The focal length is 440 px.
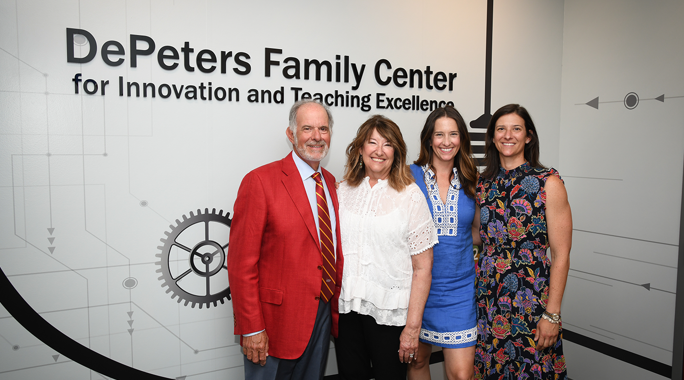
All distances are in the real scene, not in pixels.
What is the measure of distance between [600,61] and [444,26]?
1214 mm

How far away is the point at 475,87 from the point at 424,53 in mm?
516

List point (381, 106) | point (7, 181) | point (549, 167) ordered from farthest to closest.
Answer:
1. point (549, 167)
2. point (381, 106)
3. point (7, 181)

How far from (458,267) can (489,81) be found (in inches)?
68.4

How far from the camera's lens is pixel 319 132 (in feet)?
6.87

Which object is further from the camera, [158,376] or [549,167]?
[549,167]

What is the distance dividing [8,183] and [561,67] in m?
3.83

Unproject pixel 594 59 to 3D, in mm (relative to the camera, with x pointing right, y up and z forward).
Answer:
(1906, 987, 3293)

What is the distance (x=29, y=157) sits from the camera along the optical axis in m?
2.08

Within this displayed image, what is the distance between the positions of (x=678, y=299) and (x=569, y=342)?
0.98 m

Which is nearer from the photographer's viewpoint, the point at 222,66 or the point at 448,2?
the point at 222,66

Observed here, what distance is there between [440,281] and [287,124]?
1.26 m

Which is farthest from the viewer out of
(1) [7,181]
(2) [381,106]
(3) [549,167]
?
(3) [549,167]

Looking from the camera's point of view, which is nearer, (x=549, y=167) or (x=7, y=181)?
(x=7, y=181)

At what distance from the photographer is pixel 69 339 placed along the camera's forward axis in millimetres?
2211

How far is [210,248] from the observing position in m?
2.49

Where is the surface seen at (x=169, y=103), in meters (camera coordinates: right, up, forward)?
(-0.92, 0.46, 2.31)

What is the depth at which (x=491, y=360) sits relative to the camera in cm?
218

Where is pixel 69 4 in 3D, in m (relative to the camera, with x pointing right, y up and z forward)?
(-1.31, 0.89, 2.09)

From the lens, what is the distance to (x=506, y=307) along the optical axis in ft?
6.95

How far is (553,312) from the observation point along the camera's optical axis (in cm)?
204

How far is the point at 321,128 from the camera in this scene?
6.93 ft

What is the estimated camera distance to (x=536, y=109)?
352 centimetres
